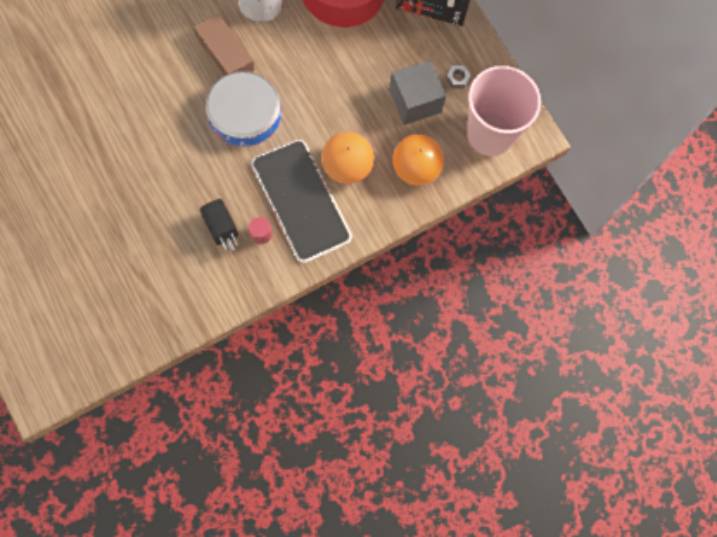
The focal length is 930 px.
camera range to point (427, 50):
1173 mm
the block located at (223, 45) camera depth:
1135 mm
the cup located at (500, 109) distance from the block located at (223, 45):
341 mm
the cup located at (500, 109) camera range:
1136 mm
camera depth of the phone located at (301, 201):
1109 mm
